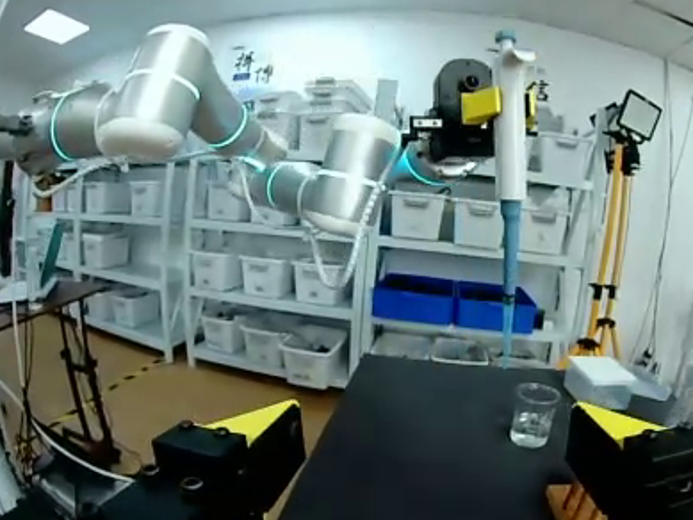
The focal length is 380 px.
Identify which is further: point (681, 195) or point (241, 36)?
point (241, 36)

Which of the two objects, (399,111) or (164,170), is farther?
(164,170)

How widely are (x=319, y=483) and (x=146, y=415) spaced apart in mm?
1757

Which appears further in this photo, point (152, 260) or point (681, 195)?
point (152, 260)

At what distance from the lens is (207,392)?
2030 millimetres

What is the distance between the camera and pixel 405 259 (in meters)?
2.443

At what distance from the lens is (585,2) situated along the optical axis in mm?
1626

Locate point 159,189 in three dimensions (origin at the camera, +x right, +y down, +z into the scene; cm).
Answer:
(-131.0, -47.6, 233.1)

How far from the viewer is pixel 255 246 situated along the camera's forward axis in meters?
2.612

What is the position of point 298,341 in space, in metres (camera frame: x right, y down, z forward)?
(-0.290, 0.461, 2.145)

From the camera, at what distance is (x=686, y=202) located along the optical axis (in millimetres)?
1893

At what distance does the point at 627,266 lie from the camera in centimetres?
205.8

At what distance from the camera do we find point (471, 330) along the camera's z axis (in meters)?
1.815

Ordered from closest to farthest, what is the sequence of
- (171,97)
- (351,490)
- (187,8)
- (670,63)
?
(351,490), (171,97), (670,63), (187,8)

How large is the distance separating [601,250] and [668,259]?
1.020 metres

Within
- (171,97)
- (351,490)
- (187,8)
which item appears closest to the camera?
(351,490)

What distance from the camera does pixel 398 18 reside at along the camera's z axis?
232.7 cm

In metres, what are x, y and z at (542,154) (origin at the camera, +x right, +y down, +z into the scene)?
(0.998, -0.576, 1.722)

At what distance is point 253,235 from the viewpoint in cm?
261.1

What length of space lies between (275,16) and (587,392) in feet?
10.452

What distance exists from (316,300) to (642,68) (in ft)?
9.342

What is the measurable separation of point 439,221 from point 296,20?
2.053 m

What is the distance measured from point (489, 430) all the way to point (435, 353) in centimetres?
165.7
